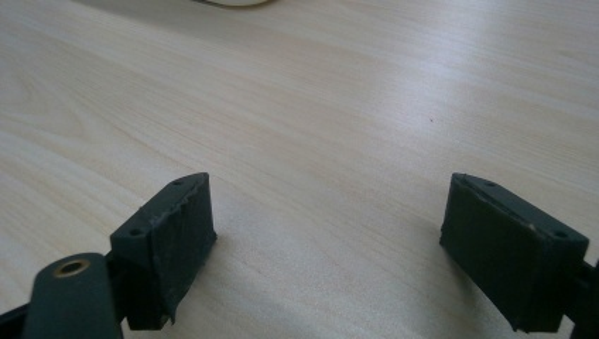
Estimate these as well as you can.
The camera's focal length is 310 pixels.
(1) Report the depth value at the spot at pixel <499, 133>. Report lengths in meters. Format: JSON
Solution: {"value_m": 0.132}
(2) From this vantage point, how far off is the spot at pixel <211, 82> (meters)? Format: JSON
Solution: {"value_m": 0.160}
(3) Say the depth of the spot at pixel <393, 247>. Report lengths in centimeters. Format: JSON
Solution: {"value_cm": 9.8}
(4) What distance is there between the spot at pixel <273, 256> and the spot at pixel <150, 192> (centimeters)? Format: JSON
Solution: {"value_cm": 5.3}
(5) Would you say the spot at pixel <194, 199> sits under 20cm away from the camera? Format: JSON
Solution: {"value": true}
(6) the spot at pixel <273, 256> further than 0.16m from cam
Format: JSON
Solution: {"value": false}
